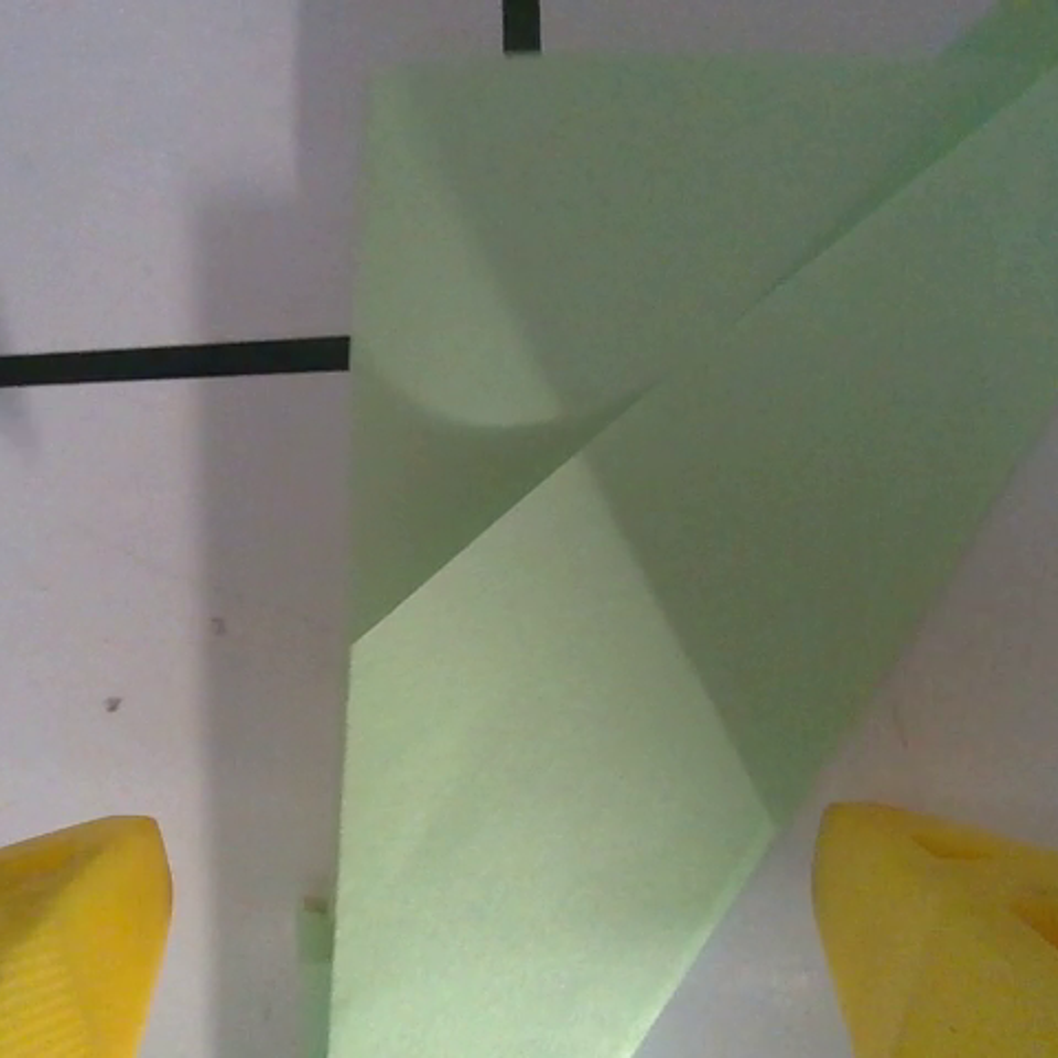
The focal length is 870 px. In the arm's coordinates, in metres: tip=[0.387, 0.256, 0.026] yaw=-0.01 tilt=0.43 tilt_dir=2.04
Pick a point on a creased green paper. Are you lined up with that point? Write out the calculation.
Creased green paper: pixel (644, 620)
Where the gripper would land: (499, 828)
Offset right in the picture: about 0.017 m
Offset up in the picture: about 0.024 m
Picture right, in the arm's axes = (cos(yaw), sin(yaw)) = (cos(-0.01), sin(-0.01)) = (1.000, -0.010)
Picture up, in the arm's axes = (-sin(yaw), cos(yaw)) = (0.010, 1.000)
Move = offset right * picture right + offset up * picture up = 0.017 * (1.000, -0.010) + 0.024 * (0.010, 1.000) = (0.017, 0.024) m
Target = tip + move = (0.387, 0.256) + (0.017, 0.024) = (0.404, 0.280) m
Distance to move = sqrt(0.017^2 + 0.024^2) = 0.029 m
Lined up (within 0.02 m)? 0.029 >= 0.02, so no
